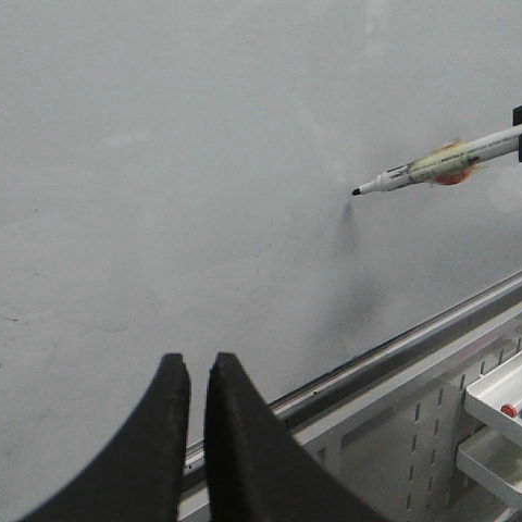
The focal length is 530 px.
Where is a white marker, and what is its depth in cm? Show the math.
Position in the image: (450, 163)
Edges: (445, 147), (459, 181)
Size in pixels = sqrt((459 - 445)^2 + (181 - 147)^2) = 37 px
Physical size ≈ 2.6 cm
Depth = focal length * physical size / size in pixels = 530 * 2.6 / 37 = 37.2 cm
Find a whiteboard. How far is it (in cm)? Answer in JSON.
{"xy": [100, 187], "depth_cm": 29.2}
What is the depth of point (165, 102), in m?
0.301
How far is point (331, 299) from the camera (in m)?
0.428
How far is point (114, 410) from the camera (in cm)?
33.8
